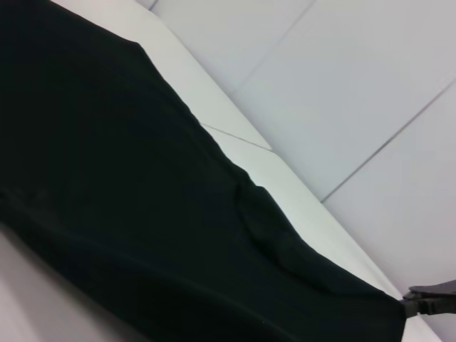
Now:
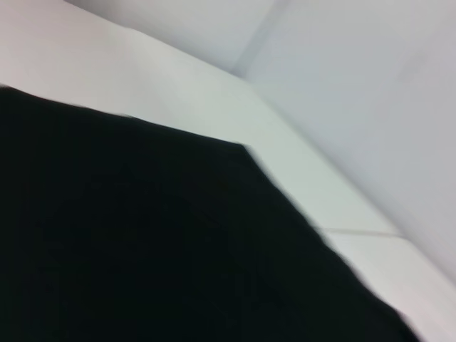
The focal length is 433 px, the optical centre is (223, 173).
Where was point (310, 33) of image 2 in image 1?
out of view
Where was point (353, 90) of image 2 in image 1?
[250, 30]
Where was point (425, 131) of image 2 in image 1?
[305, 68]
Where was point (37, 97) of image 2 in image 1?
out of view
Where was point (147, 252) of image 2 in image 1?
[38, 77]
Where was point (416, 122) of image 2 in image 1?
[299, 60]
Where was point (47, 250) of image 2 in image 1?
out of view
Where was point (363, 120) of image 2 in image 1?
[257, 57]
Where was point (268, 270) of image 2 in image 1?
[149, 126]
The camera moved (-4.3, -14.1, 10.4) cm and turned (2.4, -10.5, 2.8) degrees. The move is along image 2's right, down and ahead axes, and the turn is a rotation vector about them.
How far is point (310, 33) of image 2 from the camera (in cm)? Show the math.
Same point in image 1: out of view, so can't triangulate
Estimated depth ≈ 111.1 cm
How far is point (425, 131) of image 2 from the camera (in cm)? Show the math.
Same point in image 1: (305, 68)
Lens distortion: small
With the camera's turn undone = (305, 68) rotated by (-2.4, 10.5, -2.8) degrees = (385, 76)
Disparity in y = 76 − 131 = -55 px
Pixels from centre = 76 − 173 = -97 px
Depth = (focal length × move down − pixels from centre × move ahead) ÷ disparity = (433 × (-14.1) − (-97) × 10.4) ÷ (-55) = (-6105.3 − (-1008.8)) ÷ (-55) = -5096.5 ÷ (-55) = 92.7 cm
